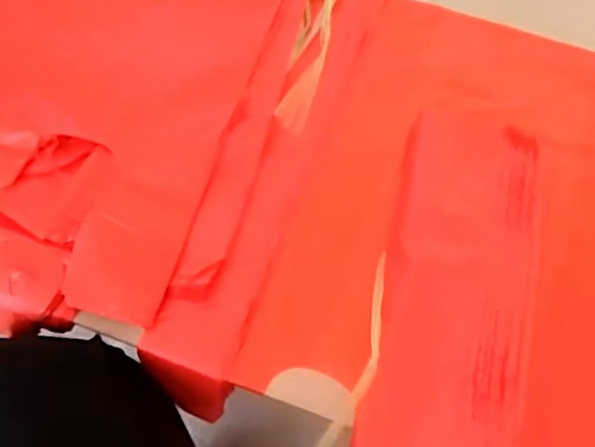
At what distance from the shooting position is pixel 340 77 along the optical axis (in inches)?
22.82

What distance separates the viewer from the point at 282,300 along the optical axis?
493 millimetres

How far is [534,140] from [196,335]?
0.345m

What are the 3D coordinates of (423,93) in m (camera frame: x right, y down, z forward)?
(0.122, -0.126, 0.576)

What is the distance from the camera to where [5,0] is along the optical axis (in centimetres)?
55.0

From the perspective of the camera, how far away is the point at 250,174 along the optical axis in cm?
52.7

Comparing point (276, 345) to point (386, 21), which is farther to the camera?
point (386, 21)

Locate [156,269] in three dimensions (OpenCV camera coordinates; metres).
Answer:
(-0.112, 0.037, 0.491)

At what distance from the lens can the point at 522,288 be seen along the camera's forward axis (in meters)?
0.482

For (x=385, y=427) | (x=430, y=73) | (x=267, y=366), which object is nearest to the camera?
(x=385, y=427)

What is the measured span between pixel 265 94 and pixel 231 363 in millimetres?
241

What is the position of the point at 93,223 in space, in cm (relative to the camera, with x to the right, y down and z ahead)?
(-16.2, 0.0, 49.3)

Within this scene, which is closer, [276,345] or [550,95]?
[276,345]

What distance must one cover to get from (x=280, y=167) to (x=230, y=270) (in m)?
0.101

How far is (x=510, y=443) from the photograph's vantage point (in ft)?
1.422

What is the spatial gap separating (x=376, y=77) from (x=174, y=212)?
0.770 ft

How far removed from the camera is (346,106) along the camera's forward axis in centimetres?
56.7

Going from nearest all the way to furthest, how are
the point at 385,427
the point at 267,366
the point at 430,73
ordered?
the point at 385,427 < the point at 267,366 < the point at 430,73

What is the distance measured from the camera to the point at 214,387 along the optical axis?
0.476 metres

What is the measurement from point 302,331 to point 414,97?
24.9cm

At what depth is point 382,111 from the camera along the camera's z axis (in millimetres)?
567

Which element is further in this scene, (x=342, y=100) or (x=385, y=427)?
(x=342, y=100)

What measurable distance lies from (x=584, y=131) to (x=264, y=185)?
0.306m
